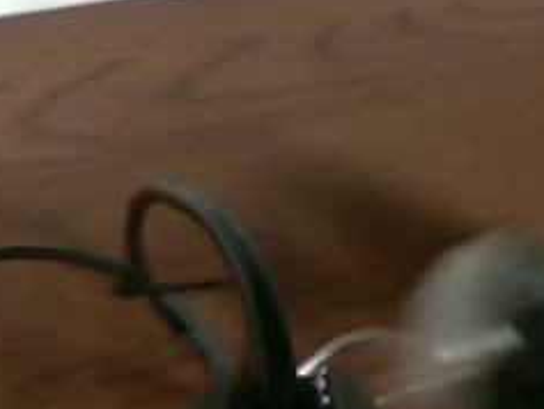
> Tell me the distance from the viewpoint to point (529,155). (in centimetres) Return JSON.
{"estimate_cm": 58.7}
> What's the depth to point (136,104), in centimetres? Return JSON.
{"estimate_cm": 52.1}
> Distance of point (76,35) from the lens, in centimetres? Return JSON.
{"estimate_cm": 54.5}
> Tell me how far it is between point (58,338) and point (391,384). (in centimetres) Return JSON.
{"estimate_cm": 19.2}
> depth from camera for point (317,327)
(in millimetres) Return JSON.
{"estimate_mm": 457}
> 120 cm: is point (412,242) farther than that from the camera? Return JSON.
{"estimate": false}
